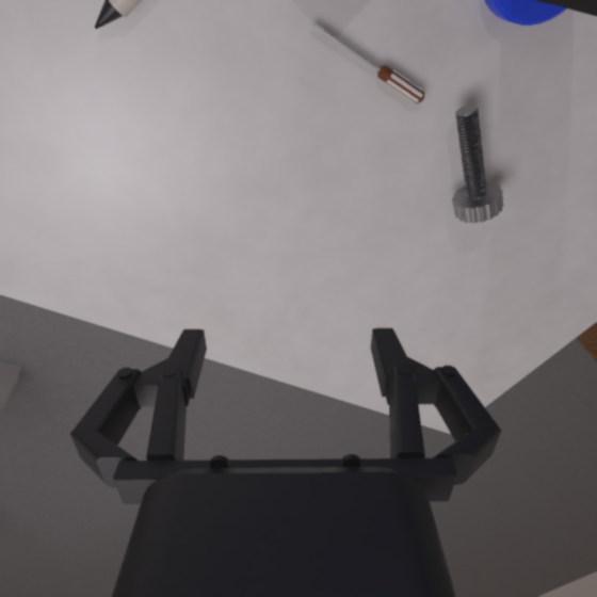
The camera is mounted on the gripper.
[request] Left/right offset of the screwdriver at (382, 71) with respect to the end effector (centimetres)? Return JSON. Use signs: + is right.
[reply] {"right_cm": 7.9}
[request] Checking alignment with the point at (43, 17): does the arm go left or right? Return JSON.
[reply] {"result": "left"}
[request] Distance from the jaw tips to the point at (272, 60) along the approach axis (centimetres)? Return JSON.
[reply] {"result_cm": 28.1}
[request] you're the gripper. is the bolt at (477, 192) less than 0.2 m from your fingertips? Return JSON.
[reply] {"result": false}
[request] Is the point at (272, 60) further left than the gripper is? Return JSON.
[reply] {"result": true}
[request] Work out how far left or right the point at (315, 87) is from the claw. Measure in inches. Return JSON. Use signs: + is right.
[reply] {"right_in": 0.8}
